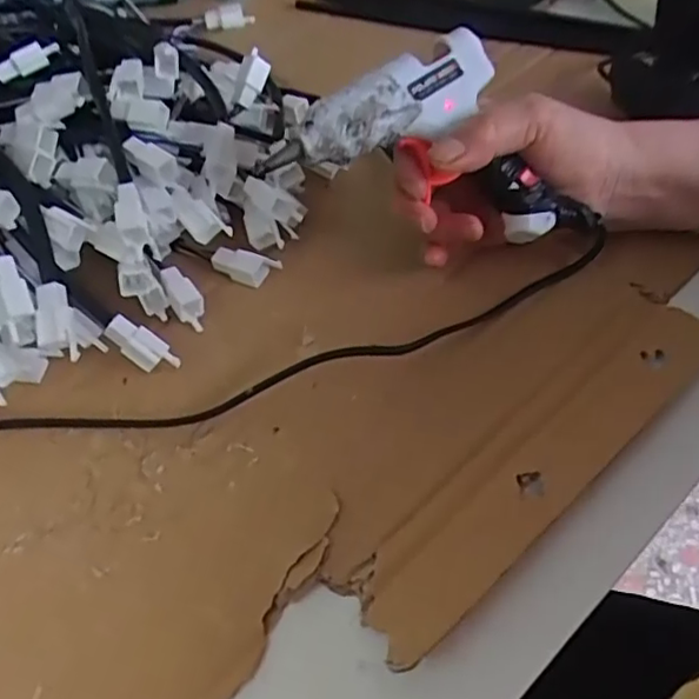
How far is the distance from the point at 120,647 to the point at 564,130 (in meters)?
0.29

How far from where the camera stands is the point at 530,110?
0.31 m

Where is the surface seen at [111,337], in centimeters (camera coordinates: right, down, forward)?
(-12.1, -0.6, 34.4)

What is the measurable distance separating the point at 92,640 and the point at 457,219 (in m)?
0.24

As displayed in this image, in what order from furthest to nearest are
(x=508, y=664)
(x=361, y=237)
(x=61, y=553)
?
(x=361, y=237) → (x=61, y=553) → (x=508, y=664)

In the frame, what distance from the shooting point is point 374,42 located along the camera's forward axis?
580mm

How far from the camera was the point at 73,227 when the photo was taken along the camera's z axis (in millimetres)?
342

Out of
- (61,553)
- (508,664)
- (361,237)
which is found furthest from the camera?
(361,237)

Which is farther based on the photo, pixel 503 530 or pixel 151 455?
pixel 151 455

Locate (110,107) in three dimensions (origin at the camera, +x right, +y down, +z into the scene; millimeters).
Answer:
(-133, -134, 376)

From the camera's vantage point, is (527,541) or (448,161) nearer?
(527,541)

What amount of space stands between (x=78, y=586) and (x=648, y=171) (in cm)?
33.0

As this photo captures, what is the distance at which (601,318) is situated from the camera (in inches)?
13.52

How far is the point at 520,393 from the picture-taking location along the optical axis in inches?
12.62

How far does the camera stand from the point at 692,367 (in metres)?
0.32

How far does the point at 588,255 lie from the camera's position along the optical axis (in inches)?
14.36

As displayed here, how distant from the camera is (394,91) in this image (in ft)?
1.03

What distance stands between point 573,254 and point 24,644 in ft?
1.04

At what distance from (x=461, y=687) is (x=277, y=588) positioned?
0.08m

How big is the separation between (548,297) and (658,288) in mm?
59

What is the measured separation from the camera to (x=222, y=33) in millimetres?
562

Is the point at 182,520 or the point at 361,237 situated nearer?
the point at 182,520

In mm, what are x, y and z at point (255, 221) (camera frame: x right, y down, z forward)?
(-52, -72, 380)
